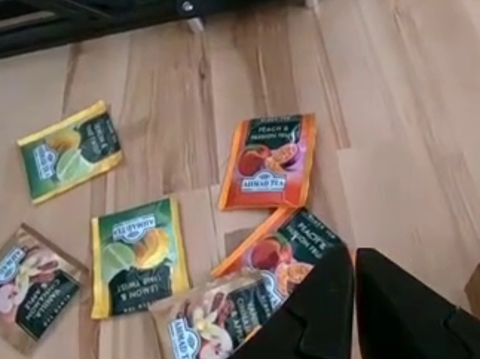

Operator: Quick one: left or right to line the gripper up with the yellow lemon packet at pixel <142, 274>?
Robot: left
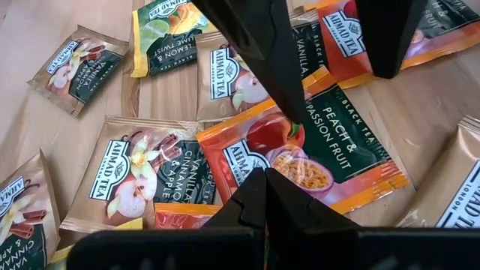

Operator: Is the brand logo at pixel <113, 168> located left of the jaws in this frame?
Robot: yes
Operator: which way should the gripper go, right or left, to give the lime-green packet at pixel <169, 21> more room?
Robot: right
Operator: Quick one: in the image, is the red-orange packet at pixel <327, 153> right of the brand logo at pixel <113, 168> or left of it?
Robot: right
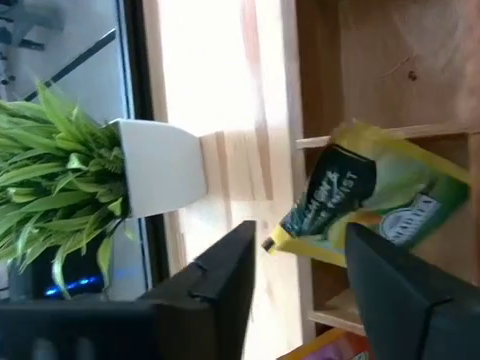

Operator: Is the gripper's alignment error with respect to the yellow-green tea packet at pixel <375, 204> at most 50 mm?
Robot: yes
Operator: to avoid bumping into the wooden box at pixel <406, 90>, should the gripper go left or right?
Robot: left
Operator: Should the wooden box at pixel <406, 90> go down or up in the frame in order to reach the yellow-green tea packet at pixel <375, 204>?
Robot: down
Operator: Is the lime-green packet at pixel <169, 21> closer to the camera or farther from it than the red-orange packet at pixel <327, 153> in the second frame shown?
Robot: farther
